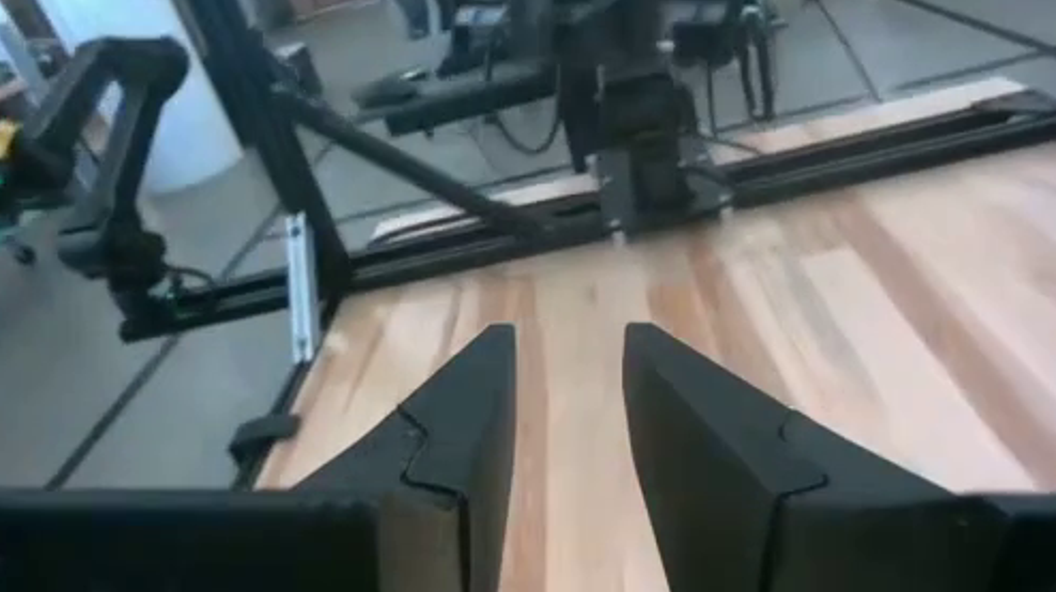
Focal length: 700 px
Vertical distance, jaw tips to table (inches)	11.4
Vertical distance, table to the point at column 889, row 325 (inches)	0.0
